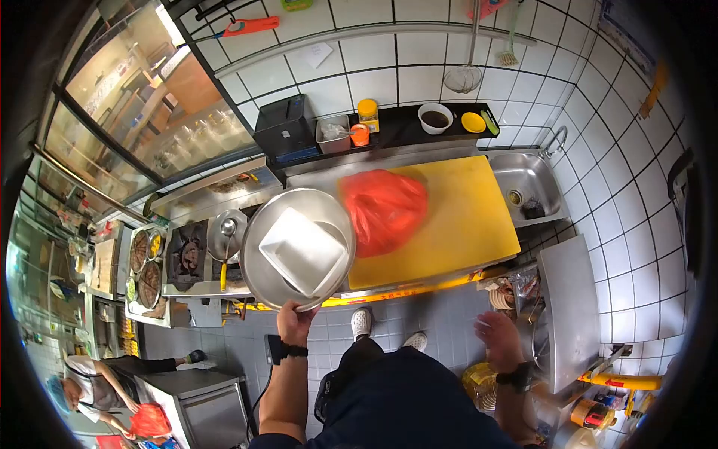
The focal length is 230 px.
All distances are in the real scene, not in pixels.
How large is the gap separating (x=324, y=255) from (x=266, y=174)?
387 mm

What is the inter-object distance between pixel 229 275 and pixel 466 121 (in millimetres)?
1037

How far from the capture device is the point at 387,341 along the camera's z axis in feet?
4.123

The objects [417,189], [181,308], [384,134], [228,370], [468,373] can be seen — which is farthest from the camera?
[228,370]

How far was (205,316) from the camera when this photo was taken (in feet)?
3.451

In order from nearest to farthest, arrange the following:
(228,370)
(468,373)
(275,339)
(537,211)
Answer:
(275,339) → (537,211) → (468,373) → (228,370)

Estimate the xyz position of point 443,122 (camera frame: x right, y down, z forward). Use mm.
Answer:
(296, -321, 665)

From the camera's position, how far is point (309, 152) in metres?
0.699

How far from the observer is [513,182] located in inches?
34.13

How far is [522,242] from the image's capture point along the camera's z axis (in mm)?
1099

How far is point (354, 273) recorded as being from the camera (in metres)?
0.680

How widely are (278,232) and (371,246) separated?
0.286m

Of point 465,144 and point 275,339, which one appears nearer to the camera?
point 275,339

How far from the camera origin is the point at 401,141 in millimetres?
727

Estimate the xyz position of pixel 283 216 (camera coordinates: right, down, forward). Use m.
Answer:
(-0.211, -0.011, 0.681)

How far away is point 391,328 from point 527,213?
3.310ft

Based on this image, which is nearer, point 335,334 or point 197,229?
point 197,229

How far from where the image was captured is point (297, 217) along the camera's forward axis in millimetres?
679

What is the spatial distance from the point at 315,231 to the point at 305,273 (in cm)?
13.5

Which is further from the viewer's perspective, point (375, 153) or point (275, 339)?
point (375, 153)

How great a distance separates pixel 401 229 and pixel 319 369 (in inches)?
46.97

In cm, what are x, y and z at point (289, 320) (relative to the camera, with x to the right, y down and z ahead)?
(-14.7, 23.2, 48.4)

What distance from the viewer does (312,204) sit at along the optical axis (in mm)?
710
